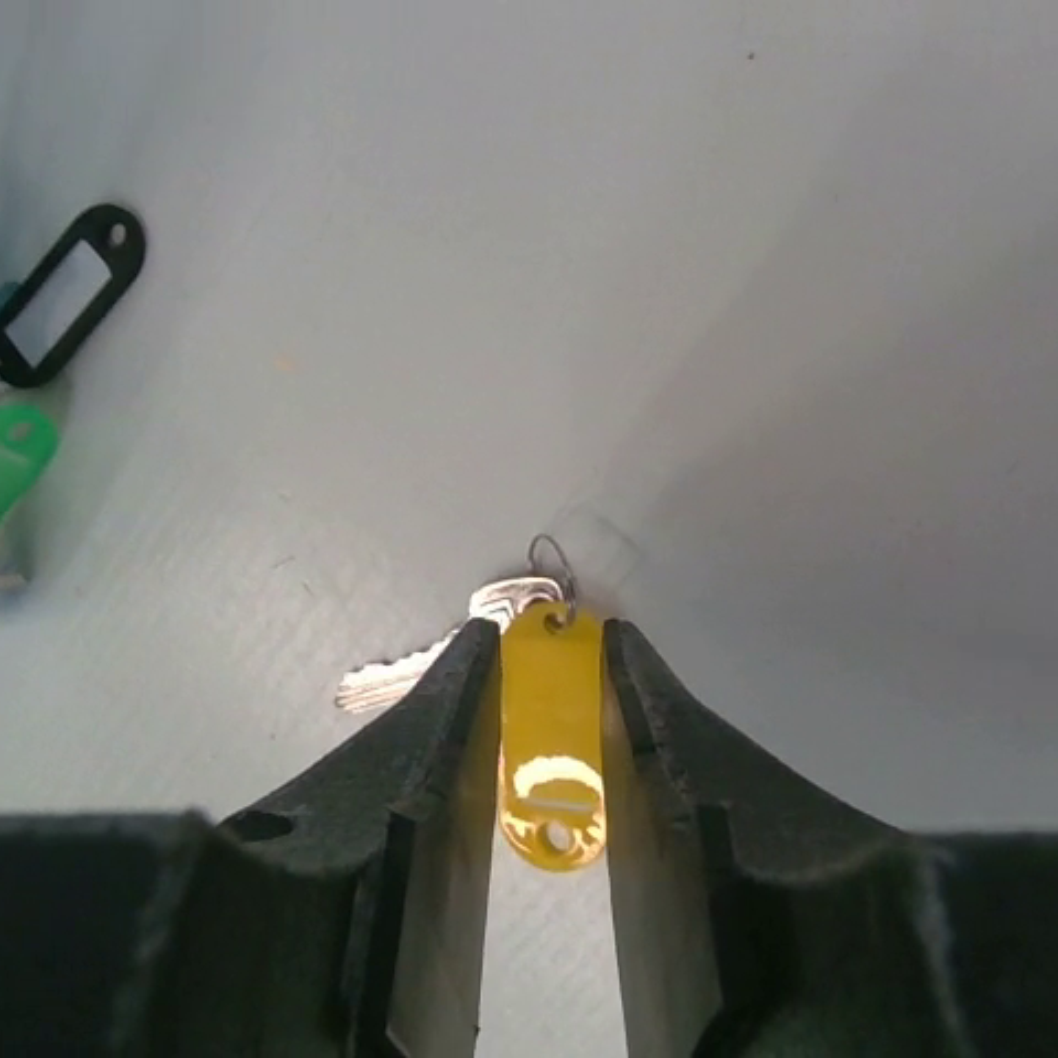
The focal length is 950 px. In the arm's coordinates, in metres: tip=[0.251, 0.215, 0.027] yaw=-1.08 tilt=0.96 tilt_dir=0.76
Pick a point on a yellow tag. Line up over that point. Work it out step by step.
Yellow tag: at (554, 827)
Going straight down, the gripper lands at: (578, 631)
Gap right in the picture ≈ -0.006 m
Gap up in the picture ≈ -0.035 m
Picture right, in the arm's axes = (cos(yaw), sin(yaw)) = (cos(-1.08), sin(-1.08)) = (0.471, -0.882)
Picture up, in the arm's axes = (-sin(yaw), cos(yaw)) = (0.882, 0.471)
Move = gap right × picture right + gap up × picture up = -0.006 × (0.471, -0.882) + (-0.035) × (0.882, 0.471) = (-0.034, -0.011) m
New position = tip + move = (0.251, 0.215) + (-0.034, -0.011) = (0.217, 0.204) m
Distance to move = √((-0.034)² + (-0.011)²) = 0.036 m
Lined up before the move (within 0.02 m)? 0.036 ≥ 0.02, so no
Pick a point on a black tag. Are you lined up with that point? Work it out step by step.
Black tag: at (67, 296)
Going straight down, the gripper lands at: (578, 631)
Gap right in the picture ≈ -0.127 m
Gap up in the picture ≈ 0.072 m
Picture right, in the arm's axes = (cos(yaw), sin(yaw)) = (cos(-1.08), sin(-1.08)) = (0.471, -0.882)
Picture up, in the arm's axes = (-sin(yaw), cos(yaw)) = (0.882, 0.471)
Move = gap right × picture right + gap up × picture up = -0.127 × (0.471, -0.882) + 0.072 × (0.882, 0.471) = (0.004, 0.146) m
New position = tip + move = (0.251, 0.215) + (0.004, 0.146) = (0.255, 0.361) m
Distance to move = √(0.004² + 0.146²) = 0.146 m
Lined up (within 0.02 m)? 0.146 ≥ 0.02, so no
